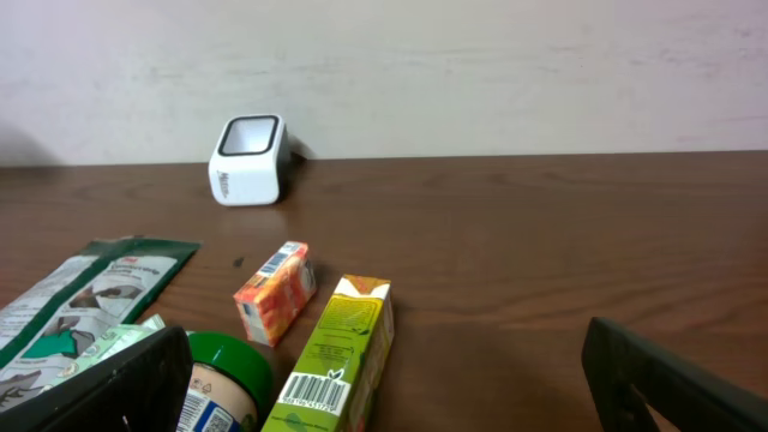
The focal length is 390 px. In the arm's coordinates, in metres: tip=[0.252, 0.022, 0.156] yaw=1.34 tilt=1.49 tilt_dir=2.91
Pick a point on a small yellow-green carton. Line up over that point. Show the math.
Small yellow-green carton: pixel (331, 384)
Where the gripper would land: below the image
Offset right in the image ≈ -0.035 m
Offset up in the image ≈ 0.073 m
Image right, in the arm's axes = (cos(yaw), sin(yaw)) = (cos(1.34), sin(1.34)) = (0.229, 0.973)
Image up, in the arm's axes = (-sin(yaw), cos(yaw)) = (-0.973, 0.229)
Move = offset right · image right + offset up · image up = -0.035 · (0.229, 0.973) + 0.073 · (-0.973, 0.229) = (-0.079, -0.017) m
Goal = tip + move = (0.252, 0.022) + (-0.079, -0.017) = (0.173, 0.005) m
Length of the move = √((-0.079)² + (-0.017)²) = 0.081 m
Lined up before moving (within 0.02 m)? 0.081 ≥ 0.02, so no
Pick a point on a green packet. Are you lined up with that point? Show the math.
Green packet: pixel (102, 287)
Where the gripper would land: below the image
Offset right in the image ≈ -0.270 m
Offset up in the image ≈ 0.212 m
Image right, in the arm's axes = (cos(yaw), sin(yaw)) = (cos(1.34), sin(1.34)) = (0.229, 0.973)
Image up, in the arm's axes = (-sin(yaw), cos(yaw)) = (-0.973, 0.229)
Move = offset right · image right + offset up · image up = -0.270 · (0.229, 0.973) + 0.212 · (-0.973, 0.229) = (-0.268, -0.214) m
Goal = tip + move = (0.252, 0.022) + (-0.268, -0.214) = (-0.016, -0.192) m
Length of the move = √((-0.268)² + (-0.214)²) = 0.343 m
Lined up (within 0.02 m)? 0.343 ≥ 0.02, so no
